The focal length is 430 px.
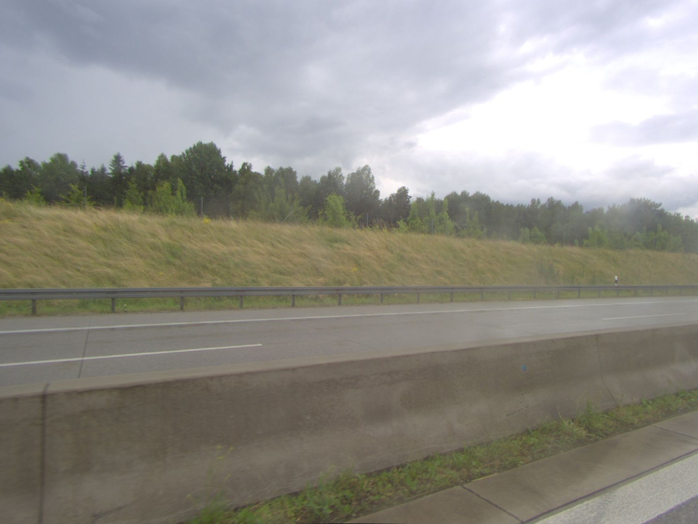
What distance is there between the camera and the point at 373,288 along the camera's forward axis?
18036 mm

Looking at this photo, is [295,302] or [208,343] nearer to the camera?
[208,343]

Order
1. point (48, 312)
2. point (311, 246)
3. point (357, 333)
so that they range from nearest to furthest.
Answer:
point (357, 333) → point (48, 312) → point (311, 246)

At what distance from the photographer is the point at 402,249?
1064 inches

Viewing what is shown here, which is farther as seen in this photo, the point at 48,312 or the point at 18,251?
the point at 18,251

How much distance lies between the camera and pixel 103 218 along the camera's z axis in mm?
20409

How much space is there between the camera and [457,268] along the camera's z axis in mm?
27196

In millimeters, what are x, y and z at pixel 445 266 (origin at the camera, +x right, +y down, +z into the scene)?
(6082, 264, 26921)

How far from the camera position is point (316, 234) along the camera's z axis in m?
25.5

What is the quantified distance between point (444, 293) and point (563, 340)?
1946cm

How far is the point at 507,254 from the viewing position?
1266 inches

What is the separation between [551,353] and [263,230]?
20.8 metres

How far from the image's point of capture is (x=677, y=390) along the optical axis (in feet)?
16.3

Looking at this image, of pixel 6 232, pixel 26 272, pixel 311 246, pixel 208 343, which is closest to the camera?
pixel 208 343

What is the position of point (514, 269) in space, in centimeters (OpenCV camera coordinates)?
(1160, 49, 2981)

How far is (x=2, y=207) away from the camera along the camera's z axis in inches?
744

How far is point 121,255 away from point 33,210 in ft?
16.0

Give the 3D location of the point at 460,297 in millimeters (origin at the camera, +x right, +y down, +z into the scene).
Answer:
(5315, 1623, 20491)

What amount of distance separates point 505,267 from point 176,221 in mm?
21203

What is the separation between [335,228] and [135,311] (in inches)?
608

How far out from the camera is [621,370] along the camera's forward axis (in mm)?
4653

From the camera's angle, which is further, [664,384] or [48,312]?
[48,312]

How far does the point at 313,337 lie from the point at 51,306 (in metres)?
9.47
